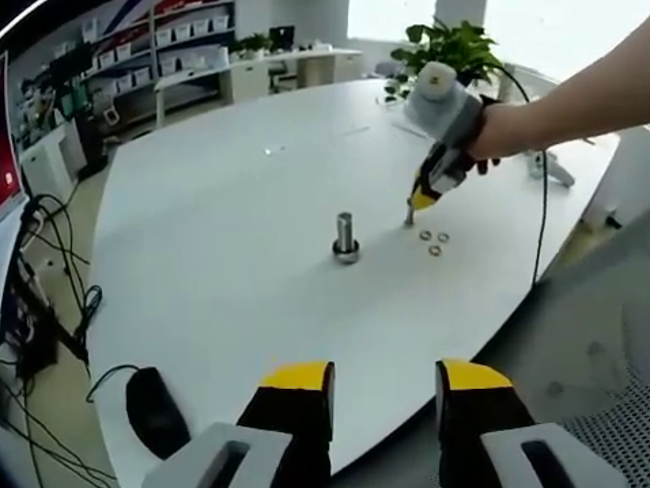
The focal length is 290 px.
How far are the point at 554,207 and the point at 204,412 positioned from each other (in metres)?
0.675

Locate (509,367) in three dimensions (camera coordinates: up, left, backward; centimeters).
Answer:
(-14.2, -19.7, -25.1)

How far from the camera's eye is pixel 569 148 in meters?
0.705

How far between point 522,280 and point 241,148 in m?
0.677

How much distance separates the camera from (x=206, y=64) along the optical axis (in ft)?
8.649

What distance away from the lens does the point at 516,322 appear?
0.959 ft

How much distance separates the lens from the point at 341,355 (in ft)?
0.936

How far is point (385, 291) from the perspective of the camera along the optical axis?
13.43 inches

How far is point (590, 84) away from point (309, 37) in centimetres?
536.5

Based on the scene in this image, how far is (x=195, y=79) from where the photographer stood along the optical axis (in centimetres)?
409.6

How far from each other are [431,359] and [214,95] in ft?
17.514

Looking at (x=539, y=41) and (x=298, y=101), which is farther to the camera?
(x=539, y=41)

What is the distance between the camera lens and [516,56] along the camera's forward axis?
5.705ft

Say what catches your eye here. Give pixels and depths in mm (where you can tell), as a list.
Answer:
- black mouse (157, 411)
- mesh chair (637, 394)
- steel threaded stud (346, 235): 355 mm
- white table (227, 216): 476 mm
- potted plant (450, 44): 771 mm
- cable (543, 226)

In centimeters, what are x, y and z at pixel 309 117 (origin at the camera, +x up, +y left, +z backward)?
(39.5, 6.1, -85.0)

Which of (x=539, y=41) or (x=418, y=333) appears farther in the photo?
(x=539, y=41)

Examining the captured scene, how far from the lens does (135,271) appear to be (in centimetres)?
39.4
